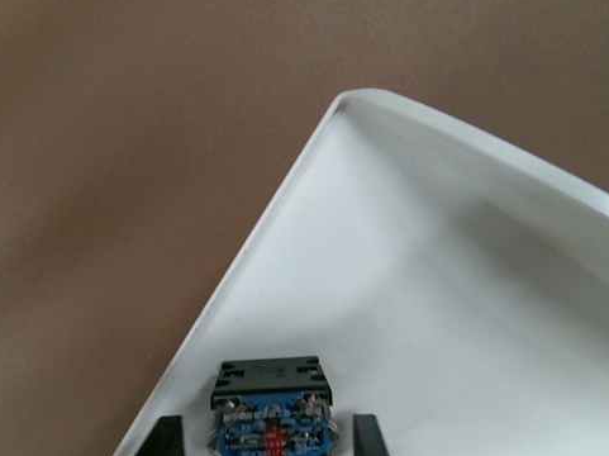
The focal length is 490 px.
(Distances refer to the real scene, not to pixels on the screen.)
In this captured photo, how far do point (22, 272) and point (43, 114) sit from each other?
10.0cm

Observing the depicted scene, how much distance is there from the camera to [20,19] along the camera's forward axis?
11.40 inches

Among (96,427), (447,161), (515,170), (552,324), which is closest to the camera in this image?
(515,170)

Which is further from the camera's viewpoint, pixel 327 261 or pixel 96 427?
pixel 96 427

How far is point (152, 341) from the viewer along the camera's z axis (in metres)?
0.32

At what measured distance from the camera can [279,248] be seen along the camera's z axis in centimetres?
17.1

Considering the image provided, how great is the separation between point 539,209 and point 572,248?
2.9cm

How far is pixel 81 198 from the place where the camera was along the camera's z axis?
0.994 feet

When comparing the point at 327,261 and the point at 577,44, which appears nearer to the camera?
the point at 327,261

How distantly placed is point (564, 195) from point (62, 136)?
0.915ft

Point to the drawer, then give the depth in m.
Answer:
(488,335), 0.183 m

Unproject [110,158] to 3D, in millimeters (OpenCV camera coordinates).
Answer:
(-119, -42, 301)

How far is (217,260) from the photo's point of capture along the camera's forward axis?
0.31 meters

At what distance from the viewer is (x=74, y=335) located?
0.31 meters

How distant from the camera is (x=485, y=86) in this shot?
309mm

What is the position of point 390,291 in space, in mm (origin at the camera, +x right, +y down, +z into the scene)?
(31, 23, 178)

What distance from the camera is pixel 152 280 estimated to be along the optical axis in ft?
1.02

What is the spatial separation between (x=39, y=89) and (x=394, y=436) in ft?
0.90
